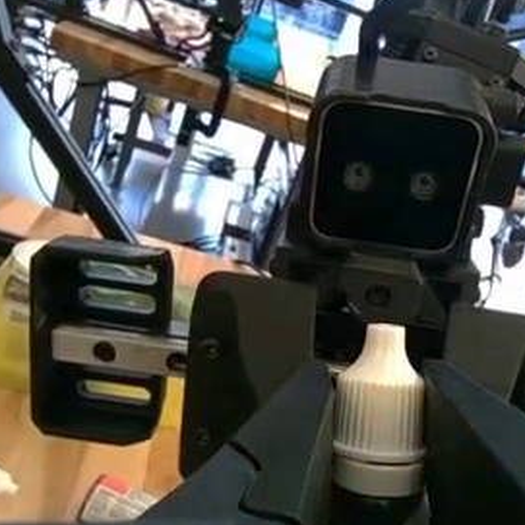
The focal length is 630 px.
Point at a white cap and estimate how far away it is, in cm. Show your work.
Position in the image: (380, 388)
Edge pixels: (379, 324), (379, 462)
Apparent size = 462 - 324 = 138 px
True size ~ 2.1 cm
Distance = focal length * true size / apparent size = 630 * 2.1 / 138 = 9.6 cm
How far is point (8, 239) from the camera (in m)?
0.61
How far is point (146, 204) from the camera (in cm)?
253.8
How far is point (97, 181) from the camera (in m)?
0.55
